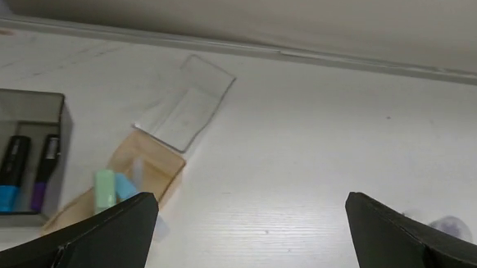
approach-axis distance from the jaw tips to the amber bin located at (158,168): 20 cm
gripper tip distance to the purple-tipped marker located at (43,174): 36 cm
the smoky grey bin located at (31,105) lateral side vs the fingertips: left
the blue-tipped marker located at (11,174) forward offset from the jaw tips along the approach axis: 15 cm
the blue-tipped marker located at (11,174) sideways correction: 30 cm to the left
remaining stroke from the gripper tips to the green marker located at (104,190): 13 cm
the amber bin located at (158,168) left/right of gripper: left
